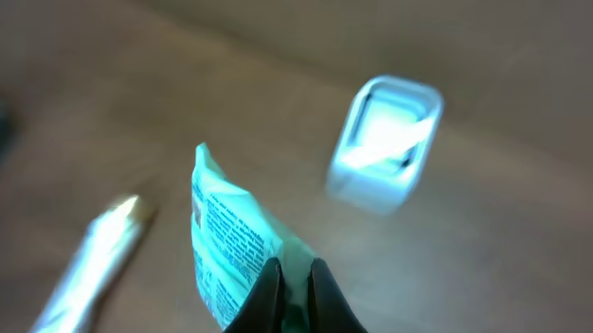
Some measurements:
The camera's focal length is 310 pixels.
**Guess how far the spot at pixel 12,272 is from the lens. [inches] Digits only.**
14.6

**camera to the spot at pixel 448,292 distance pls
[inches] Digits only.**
13.4

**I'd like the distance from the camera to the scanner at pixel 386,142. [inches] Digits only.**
13.5

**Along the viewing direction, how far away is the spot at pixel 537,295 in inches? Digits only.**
13.2

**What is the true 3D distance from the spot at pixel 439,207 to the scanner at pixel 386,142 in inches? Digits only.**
4.7

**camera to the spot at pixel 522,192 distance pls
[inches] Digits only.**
15.2

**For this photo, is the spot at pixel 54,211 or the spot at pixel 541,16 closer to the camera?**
spot at pixel 541,16

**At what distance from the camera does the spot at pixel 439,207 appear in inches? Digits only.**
15.1

